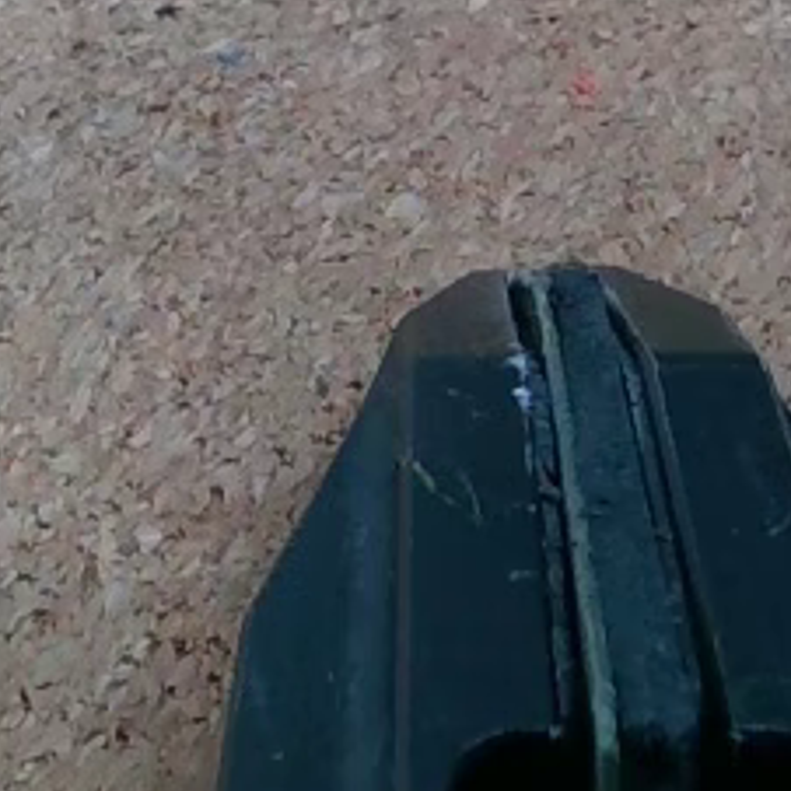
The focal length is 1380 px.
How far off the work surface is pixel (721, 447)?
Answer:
2.5 cm
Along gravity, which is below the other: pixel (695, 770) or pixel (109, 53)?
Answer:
pixel (109, 53)
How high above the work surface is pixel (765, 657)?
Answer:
3.0 cm
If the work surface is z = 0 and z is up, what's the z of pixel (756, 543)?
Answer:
2.8 cm
